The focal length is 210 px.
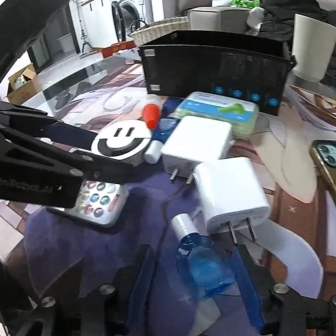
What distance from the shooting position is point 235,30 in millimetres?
770

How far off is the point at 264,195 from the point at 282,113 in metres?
0.153

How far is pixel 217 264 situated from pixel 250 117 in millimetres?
144

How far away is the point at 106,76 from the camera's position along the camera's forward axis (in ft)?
1.195

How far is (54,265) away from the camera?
5.01 inches

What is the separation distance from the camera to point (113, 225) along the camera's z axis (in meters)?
0.145

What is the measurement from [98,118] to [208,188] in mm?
190

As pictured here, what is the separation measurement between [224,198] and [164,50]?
18.8cm

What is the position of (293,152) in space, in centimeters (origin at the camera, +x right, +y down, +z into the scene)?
(11.8, -1.8, 17.0)

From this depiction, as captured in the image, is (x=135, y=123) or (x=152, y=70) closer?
(x=135, y=123)

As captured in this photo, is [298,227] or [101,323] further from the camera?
[298,227]

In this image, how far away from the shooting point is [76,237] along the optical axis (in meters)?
0.141

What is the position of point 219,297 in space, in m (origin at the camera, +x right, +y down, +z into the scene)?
(0.029, 0.076, 0.101)

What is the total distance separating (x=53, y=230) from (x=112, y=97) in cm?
20.9

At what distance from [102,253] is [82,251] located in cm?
1.7

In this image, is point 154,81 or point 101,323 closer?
point 101,323

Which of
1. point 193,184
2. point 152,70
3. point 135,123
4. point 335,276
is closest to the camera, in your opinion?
point 335,276

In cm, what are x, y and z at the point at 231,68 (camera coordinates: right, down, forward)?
(6.2, -10.7, 19.1)

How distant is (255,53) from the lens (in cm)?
16.8

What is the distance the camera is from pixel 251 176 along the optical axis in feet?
0.411

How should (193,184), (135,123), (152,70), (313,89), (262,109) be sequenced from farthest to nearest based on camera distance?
1. (313,89)
2. (152,70)
3. (262,109)
4. (135,123)
5. (193,184)

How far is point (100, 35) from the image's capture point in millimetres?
2162

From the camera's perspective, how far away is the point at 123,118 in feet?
0.789
